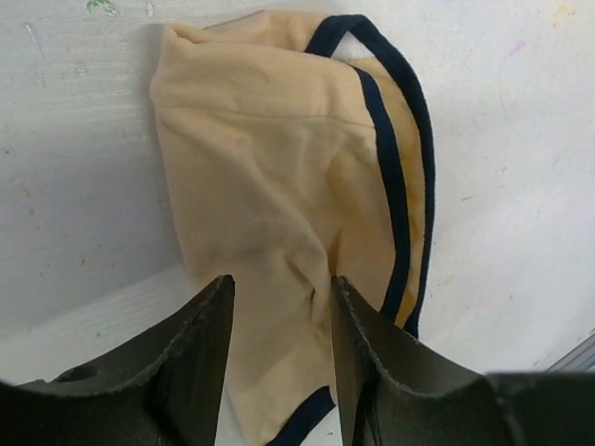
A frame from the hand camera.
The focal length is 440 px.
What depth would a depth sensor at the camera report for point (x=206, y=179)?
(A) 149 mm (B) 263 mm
A
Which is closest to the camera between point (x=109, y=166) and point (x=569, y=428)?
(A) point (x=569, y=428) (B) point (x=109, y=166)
A
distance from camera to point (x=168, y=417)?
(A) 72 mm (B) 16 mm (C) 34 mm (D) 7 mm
A
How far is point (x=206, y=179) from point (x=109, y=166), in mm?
31 mm
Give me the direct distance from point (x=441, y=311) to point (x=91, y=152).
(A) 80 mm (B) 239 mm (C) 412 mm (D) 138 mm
B
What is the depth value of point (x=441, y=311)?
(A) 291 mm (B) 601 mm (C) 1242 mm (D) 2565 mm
A
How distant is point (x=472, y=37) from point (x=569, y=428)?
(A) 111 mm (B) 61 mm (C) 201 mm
C
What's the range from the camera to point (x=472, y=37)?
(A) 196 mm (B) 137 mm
A
